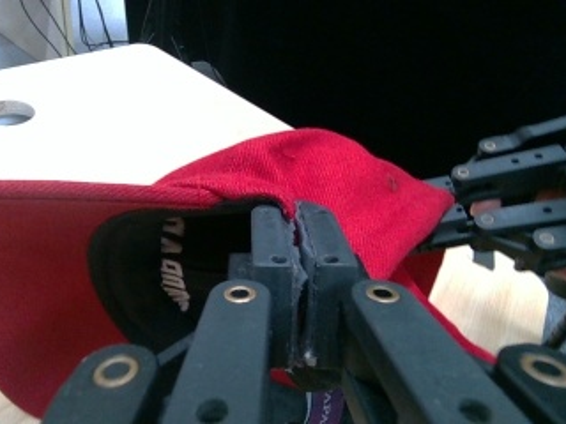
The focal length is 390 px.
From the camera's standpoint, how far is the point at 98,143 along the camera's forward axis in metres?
0.367

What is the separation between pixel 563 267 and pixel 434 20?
1.922 ft

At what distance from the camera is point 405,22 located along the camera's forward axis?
0.668 metres

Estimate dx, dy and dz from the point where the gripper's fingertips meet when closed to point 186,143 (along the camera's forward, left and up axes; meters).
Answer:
(0.292, 0.104, 0.075)

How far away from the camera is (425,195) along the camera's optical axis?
0.611ft

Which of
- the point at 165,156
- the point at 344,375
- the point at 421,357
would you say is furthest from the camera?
the point at 165,156

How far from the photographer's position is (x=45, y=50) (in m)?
1.448

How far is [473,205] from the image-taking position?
218 millimetres

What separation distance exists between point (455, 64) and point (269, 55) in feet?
1.262

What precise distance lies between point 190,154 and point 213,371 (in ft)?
1.178

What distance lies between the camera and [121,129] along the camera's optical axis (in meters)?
0.392

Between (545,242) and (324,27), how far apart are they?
0.688m

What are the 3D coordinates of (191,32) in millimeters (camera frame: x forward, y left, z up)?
(1039, 253, 496)

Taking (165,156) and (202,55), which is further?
(202,55)

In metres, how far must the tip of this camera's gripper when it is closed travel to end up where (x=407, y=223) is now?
0.076

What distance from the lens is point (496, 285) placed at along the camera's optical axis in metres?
0.369

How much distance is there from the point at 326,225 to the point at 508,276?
354mm

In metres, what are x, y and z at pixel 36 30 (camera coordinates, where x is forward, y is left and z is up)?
(1.417, 0.968, 0.712)

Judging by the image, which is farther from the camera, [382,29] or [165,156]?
[382,29]

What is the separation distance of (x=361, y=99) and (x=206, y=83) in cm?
38.2

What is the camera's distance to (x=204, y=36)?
1020 mm

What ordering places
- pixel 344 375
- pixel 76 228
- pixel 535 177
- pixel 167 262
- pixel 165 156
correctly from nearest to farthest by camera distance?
pixel 344 375 < pixel 76 228 < pixel 167 262 < pixel 535 177 < pixel 165 156

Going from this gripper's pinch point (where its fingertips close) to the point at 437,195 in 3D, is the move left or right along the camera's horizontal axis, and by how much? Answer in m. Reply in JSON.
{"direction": "right", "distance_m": 0.073}

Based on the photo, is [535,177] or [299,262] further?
[535,177]

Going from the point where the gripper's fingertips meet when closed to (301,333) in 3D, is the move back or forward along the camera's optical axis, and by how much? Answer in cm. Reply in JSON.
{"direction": "back", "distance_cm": 2.5}

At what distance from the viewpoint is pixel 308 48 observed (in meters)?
0.793

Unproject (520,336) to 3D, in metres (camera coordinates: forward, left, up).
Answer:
(0.331, -0.194, -0.102)
